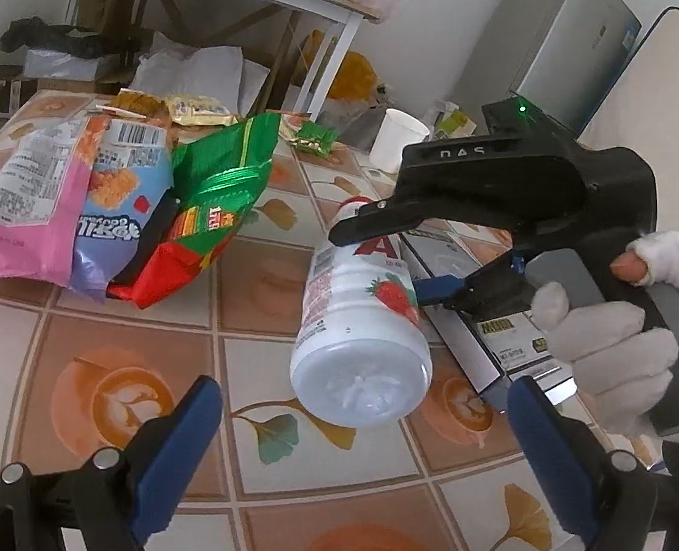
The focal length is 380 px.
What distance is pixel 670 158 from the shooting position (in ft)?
3.473

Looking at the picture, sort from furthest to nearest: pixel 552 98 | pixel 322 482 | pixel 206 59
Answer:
pixel 552 98 > pixel 206 59 > pixel 322 482

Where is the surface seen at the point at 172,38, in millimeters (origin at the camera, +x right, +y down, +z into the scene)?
(-833, -1160, 1449)

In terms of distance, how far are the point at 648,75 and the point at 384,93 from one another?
4.719 feet

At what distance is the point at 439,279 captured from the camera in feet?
0.808

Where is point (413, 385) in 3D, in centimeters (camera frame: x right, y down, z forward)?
(3.3, 4.9, 16.1)

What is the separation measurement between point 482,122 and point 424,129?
146.3cm

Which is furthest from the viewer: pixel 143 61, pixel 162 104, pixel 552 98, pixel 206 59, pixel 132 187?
pixel 552 98

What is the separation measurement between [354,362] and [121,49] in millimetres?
1352

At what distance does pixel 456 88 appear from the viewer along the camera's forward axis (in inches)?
78.98

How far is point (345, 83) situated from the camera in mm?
1630

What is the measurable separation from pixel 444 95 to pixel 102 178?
228.1cm

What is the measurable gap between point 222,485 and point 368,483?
0.068m

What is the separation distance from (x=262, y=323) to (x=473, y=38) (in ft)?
7.680

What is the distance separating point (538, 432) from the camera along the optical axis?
0.268 ft

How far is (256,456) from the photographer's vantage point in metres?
0.151

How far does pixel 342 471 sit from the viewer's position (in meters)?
0.160

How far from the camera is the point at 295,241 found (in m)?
0.303

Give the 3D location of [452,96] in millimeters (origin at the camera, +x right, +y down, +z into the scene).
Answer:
(674, -1090, 2029)

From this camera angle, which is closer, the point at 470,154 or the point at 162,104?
the point at 470,154

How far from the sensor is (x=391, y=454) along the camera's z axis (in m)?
0.178

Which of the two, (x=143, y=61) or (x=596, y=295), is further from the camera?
(x=143, y=61)
